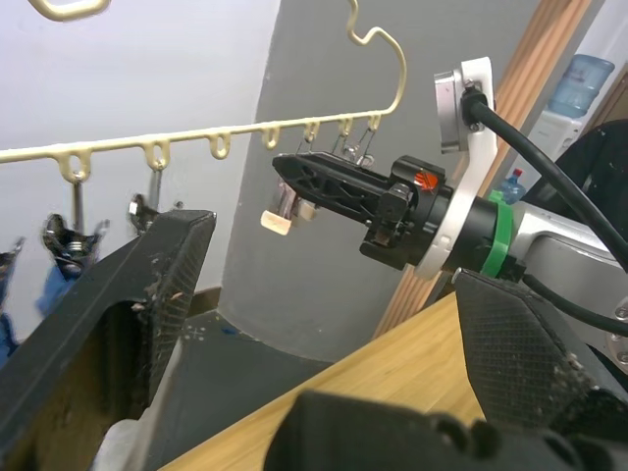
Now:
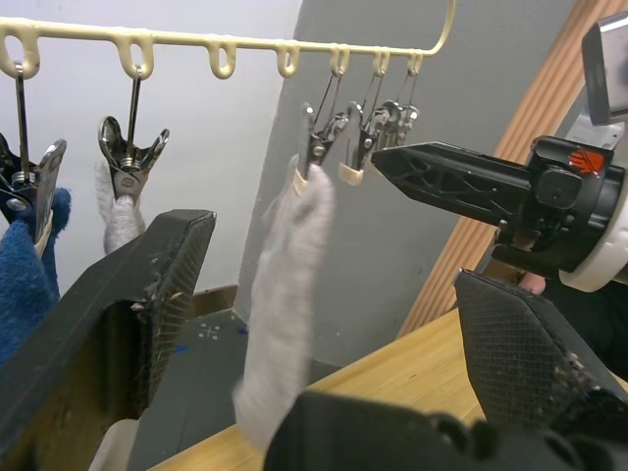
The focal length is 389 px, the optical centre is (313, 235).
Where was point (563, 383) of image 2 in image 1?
on the gripper
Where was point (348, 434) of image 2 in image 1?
on the gripper
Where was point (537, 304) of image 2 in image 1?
on the gripper
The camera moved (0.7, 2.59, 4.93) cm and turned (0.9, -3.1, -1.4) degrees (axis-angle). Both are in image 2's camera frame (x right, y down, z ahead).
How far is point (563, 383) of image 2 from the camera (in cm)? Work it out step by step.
Same point in image 1: it moves with the camera, so can't triangulate
Depth by eye ≈ 6.4 cm
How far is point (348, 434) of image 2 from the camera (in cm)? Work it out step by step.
Same point in image 1: it moves with the camera, so can't triangulate
Depth by eye ≈ 5.1 cm
